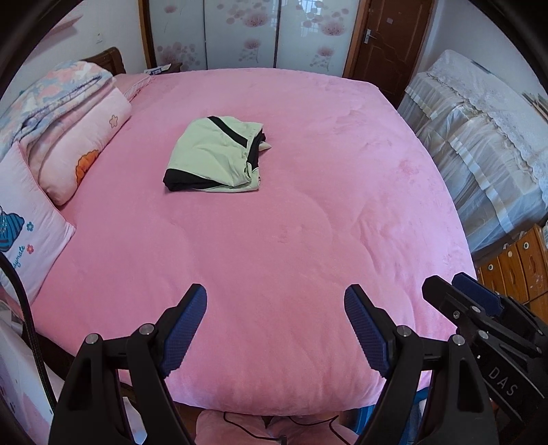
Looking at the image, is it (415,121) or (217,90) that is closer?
(217,90)

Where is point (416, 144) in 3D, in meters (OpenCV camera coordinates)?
(0.707, -0.434, 0.800)

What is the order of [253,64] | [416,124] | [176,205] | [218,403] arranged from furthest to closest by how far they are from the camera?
[253,64] → [416,124] → [176,205] → [218,403]

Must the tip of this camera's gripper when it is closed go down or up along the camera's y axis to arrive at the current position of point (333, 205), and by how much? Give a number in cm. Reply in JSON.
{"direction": "up", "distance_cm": 10.9}

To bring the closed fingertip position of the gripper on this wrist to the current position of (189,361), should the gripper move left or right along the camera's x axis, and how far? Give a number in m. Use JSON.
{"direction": "left", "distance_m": 0.173}

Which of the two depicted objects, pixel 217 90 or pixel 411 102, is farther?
pixel 411 102

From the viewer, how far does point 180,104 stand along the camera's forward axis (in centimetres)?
87.0

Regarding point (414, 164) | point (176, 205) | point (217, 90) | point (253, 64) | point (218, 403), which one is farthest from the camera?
point (253, 64)

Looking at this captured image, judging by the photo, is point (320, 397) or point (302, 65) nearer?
point (320, 397)

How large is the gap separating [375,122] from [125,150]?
115.8cm

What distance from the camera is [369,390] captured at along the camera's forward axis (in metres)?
0.337

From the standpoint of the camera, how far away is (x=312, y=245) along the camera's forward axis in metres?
0.508

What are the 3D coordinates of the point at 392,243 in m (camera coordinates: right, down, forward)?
(0.332, 0.030, 0.521)

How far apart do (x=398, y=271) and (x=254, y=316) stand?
1.252 ft

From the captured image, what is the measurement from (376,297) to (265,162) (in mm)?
510

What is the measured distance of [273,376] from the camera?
14.01 inches

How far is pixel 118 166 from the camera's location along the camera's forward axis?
0.624m

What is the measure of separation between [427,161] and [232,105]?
3.095ft

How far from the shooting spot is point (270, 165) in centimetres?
64.4

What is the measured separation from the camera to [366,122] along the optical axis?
0.848m

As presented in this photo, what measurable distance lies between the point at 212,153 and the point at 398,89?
9.552 feet

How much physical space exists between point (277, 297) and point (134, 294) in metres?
0.345

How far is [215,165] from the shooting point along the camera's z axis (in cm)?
55.4

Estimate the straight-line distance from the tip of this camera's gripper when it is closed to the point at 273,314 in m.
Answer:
0.322

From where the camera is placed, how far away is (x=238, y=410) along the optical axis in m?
0.316

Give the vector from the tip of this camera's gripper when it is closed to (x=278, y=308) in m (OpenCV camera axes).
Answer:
(0.011, 0.126, 0.299)

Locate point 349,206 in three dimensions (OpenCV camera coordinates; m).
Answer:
(0.219, -0.074, 0.576)
